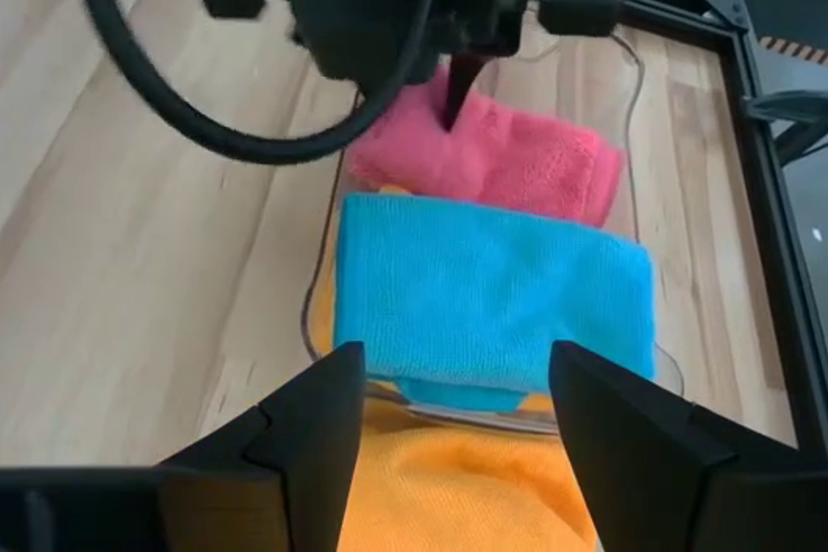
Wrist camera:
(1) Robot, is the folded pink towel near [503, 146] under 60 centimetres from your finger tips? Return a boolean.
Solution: true
